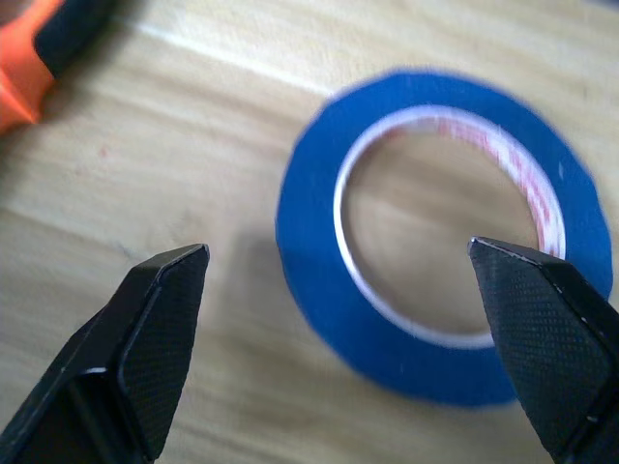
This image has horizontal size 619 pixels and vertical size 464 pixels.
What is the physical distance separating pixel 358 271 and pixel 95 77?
0.112m

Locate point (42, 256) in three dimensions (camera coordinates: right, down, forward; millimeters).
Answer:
(-78, 7, 113)

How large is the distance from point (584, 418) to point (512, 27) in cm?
15.7

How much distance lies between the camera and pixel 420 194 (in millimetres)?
132

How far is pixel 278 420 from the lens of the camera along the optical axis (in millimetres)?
106

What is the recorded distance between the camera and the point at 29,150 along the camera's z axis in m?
0.121

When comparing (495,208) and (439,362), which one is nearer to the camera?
(439,362)

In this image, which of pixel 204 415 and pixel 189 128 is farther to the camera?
pixel 189 128

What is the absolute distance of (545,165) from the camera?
136 mm

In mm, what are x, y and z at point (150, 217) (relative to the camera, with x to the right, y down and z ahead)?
(-48, -5, 120)

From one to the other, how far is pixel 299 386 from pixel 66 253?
0.262 ft

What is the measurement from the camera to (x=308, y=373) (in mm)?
110

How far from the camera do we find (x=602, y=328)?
61 millimetres

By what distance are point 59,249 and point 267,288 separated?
6.4 cm

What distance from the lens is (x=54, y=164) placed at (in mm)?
121

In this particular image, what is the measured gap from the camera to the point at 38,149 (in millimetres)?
122

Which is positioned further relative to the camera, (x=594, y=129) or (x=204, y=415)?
(x=594, y=129)

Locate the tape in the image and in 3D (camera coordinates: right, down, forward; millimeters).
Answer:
(440, 291), at (44, 19, 121)
